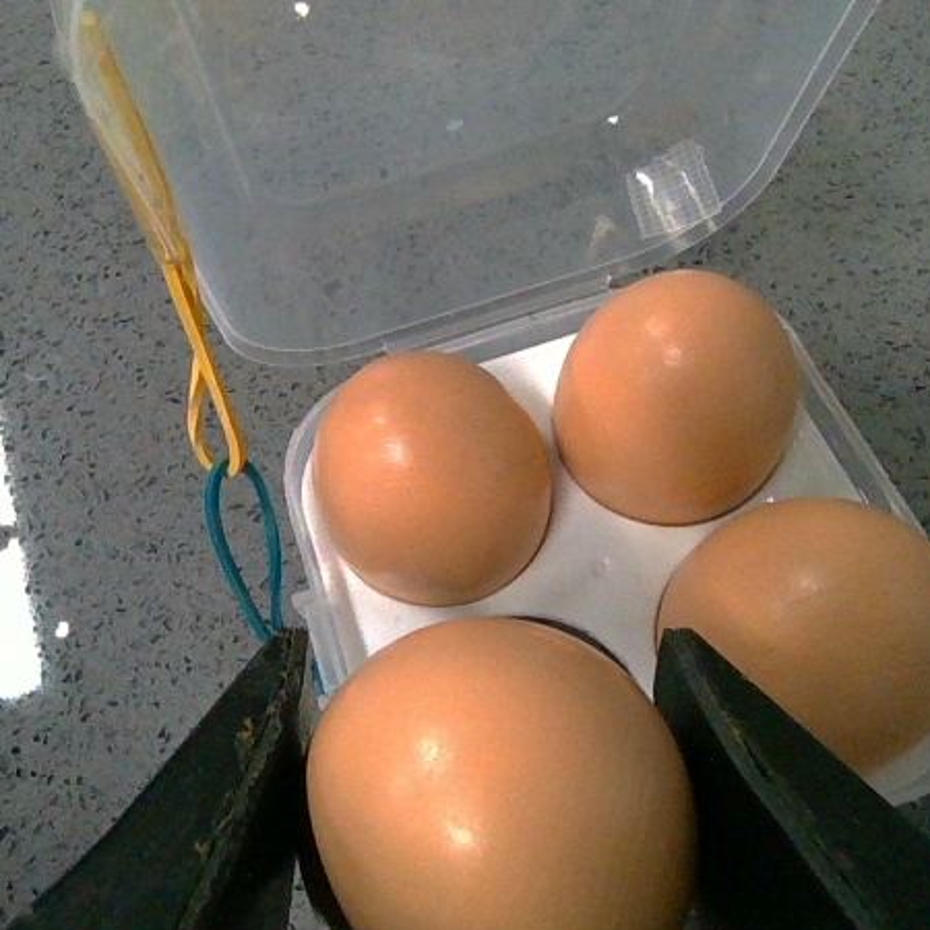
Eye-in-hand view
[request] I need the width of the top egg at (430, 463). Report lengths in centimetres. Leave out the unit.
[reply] 4.0
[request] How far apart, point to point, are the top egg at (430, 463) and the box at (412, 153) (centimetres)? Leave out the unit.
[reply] 15.5
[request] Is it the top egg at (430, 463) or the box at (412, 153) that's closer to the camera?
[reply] top egg
